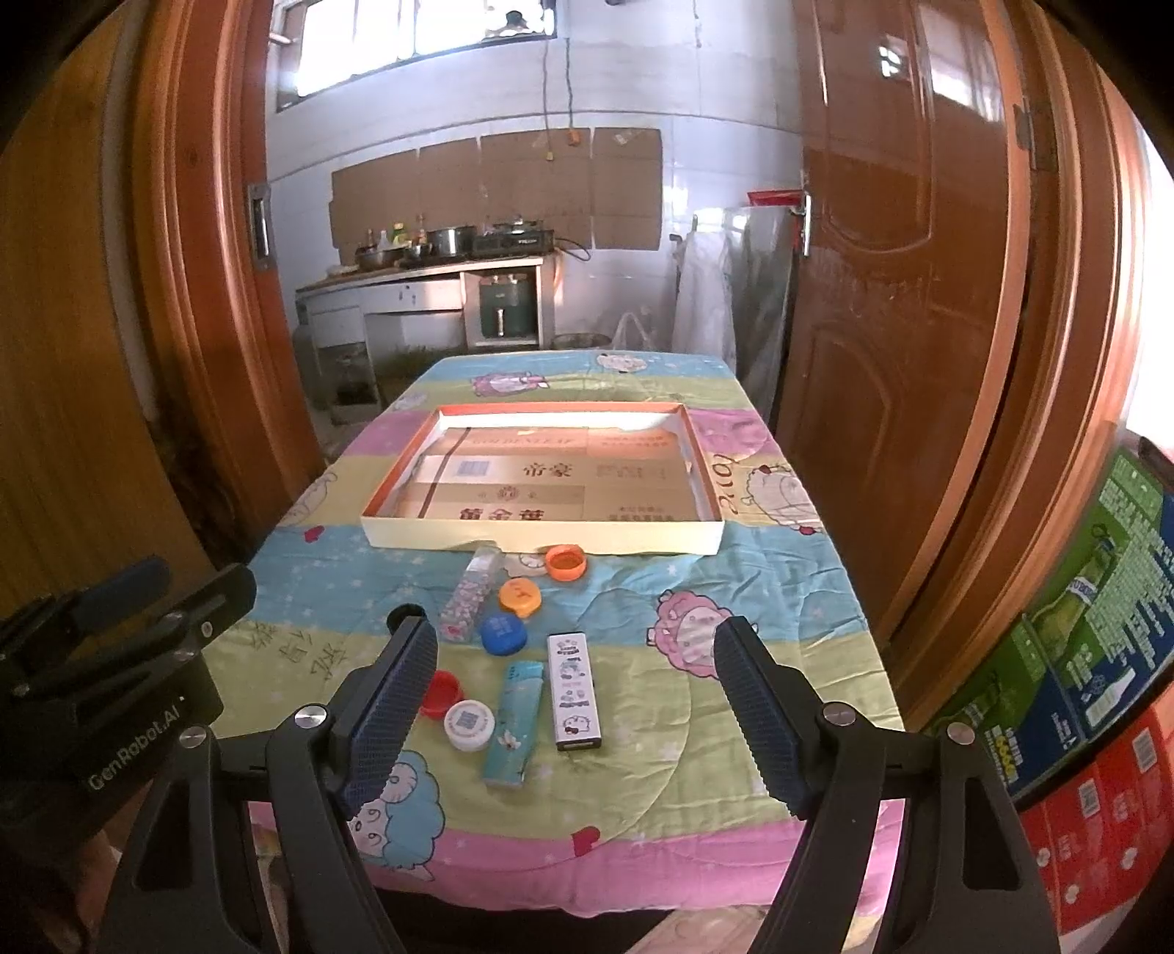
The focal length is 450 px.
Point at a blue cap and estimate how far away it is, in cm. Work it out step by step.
Pixel: (503, 634)
Edges: (480, 634), (527, 634)
Size in pixels = 527 - 480 = 47 px
Physical size ~ 3.1 cm
Distance = focal length * physical size / size in pixels = 450 * 3.1 / 47 = 29.7 cm
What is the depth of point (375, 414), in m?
2.080
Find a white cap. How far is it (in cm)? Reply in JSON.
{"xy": [470, 720], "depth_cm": 23.0}
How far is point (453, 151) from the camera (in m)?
1.722
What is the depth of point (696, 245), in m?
1.355
